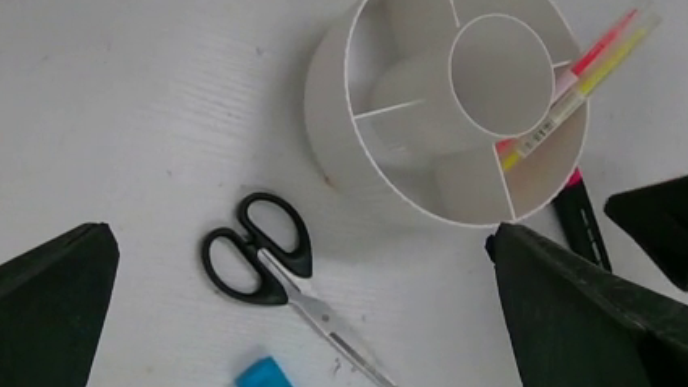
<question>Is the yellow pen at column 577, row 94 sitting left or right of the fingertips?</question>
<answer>right</answer>
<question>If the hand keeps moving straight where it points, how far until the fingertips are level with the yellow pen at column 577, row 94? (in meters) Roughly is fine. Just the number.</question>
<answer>0.17</answer>
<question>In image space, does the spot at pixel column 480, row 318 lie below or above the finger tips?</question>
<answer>below</answer>
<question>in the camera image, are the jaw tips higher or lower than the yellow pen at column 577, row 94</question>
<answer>lower</answer>
